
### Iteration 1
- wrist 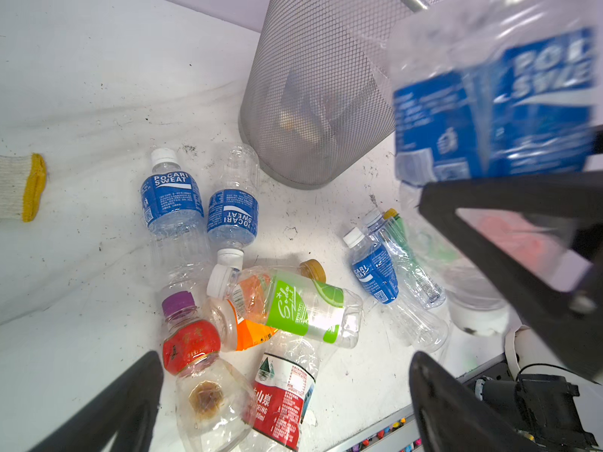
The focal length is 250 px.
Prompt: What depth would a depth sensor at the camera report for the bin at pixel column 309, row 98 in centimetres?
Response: 29.8 centimeters

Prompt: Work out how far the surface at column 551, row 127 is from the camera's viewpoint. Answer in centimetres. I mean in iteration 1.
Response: 10.2 centimeters


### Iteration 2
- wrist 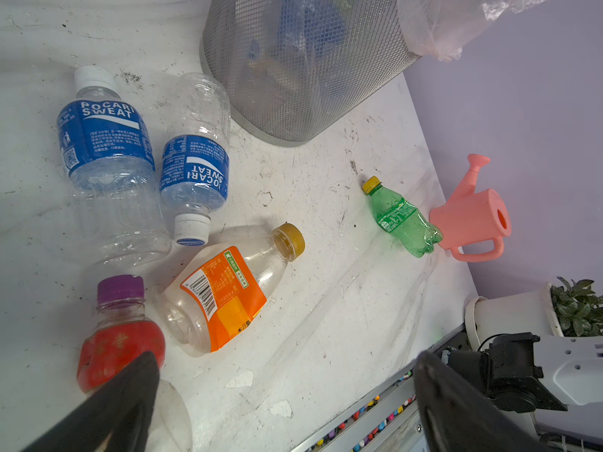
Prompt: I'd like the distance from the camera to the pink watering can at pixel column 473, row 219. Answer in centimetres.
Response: 52.9 centimeters

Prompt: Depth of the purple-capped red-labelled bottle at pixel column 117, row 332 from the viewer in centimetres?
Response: 17.1 centimeters

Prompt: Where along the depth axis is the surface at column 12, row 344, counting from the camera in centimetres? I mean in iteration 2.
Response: 17.0 centimeters

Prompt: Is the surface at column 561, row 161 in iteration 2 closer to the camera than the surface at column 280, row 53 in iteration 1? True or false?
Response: false


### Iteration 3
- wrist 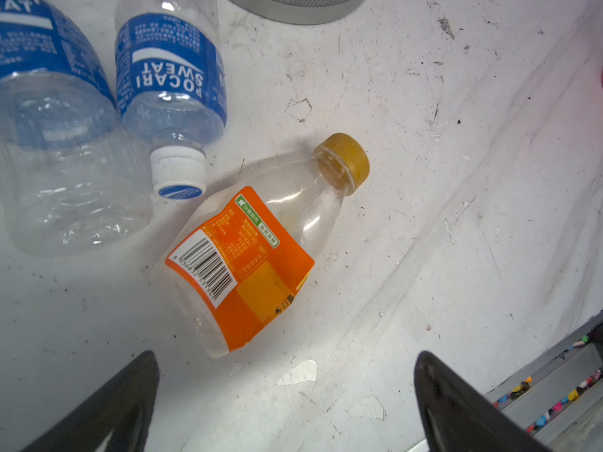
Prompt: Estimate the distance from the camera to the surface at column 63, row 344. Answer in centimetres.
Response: 14.7 centimeters

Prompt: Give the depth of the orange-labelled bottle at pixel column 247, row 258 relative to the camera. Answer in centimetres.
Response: 16.1 centimeters

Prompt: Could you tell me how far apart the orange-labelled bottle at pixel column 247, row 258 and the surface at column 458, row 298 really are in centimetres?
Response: 18.8 centimeters

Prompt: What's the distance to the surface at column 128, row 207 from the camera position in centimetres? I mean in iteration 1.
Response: 30.3 centimeters

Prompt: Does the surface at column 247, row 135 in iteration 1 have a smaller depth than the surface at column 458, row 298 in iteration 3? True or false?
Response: false

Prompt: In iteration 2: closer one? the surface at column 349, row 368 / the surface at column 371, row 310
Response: the surface at column 349, row 368

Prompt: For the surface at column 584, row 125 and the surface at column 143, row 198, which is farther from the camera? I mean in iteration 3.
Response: the surface at column 584, row 125

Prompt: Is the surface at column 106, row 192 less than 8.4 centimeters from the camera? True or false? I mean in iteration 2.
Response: false

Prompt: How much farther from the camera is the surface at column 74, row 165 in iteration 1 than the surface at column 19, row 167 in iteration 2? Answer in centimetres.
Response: 9.5 centimeters

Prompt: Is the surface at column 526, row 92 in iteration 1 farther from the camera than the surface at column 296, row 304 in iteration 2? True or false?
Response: false

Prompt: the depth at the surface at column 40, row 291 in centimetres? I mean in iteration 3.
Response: 14.8 centimeters

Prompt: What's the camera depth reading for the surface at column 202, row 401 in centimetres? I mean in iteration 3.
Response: 16.2 centimeters

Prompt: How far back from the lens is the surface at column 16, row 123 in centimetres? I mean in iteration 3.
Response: 11.0 centimeters

